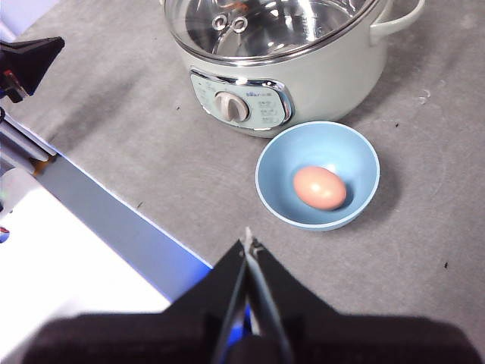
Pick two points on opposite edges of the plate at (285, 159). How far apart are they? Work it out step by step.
Physical size ≈ 11.8 cm
Edge pixels: (265, 148), (370, 200)
Size in pixels = √((370 − 265)² + (200 − 148)²) = 117 px
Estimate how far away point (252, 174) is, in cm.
41.7
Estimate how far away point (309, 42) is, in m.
0.30
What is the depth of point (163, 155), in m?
0.47
